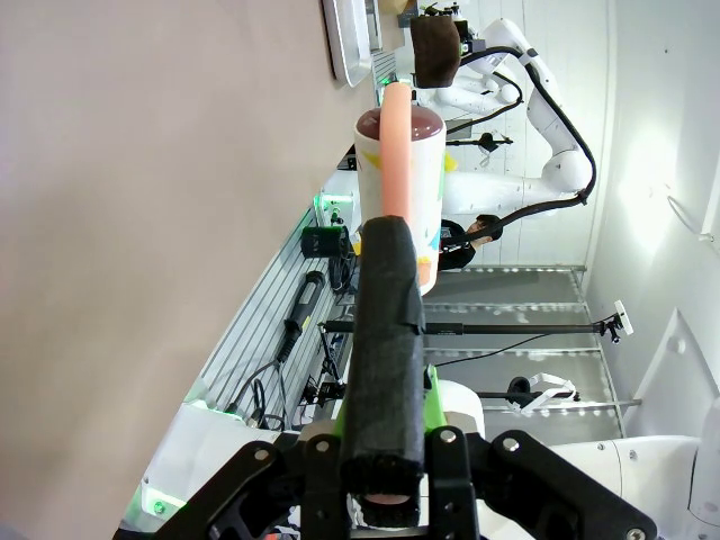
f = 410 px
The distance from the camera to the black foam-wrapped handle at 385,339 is 11.0cm.
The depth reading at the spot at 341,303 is 133.3cm.
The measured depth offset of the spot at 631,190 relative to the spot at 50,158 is 294.5cm.
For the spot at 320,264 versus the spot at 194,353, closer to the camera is the spot at 194,353.
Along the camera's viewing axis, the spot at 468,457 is 10.3cm out.
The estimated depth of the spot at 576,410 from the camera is 317.5cm.
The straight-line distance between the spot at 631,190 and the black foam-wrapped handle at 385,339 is 397.4cm.
